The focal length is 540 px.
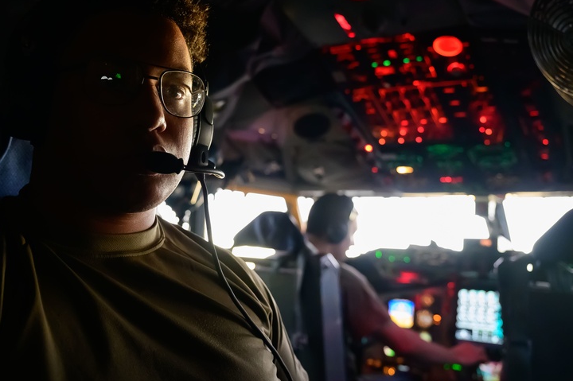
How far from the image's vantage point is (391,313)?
341cm

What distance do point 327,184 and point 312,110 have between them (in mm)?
790

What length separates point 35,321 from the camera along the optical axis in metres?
0.80

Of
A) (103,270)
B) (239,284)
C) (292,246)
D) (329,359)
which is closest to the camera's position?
(103,270)

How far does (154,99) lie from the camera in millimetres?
1028

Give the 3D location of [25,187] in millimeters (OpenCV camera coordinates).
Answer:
(-503, -6, 1044)

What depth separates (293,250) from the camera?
307cm

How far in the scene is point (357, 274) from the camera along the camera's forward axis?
292 cm

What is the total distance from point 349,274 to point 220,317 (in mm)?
1910

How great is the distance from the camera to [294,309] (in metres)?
3.01

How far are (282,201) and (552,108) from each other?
7.36ft

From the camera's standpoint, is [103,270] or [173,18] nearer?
[103,270]

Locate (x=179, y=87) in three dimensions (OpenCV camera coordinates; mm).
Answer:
(-220, -212, 1105)

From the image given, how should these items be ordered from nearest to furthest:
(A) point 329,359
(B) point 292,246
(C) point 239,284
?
(C) point 239,284, (A) point 329,359, (B) point 292,246

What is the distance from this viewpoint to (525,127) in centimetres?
281

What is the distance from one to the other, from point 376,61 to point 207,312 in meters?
2.05

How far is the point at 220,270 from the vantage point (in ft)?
3.60

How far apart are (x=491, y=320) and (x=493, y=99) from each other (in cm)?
127

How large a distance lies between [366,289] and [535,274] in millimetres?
917

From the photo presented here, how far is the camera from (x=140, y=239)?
41.3 inches

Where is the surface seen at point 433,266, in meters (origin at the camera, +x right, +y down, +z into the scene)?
(0.89, 0.47, 3.25)

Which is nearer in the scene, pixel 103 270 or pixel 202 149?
pixel 103 270

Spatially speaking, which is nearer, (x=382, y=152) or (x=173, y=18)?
(x=173, y=18)
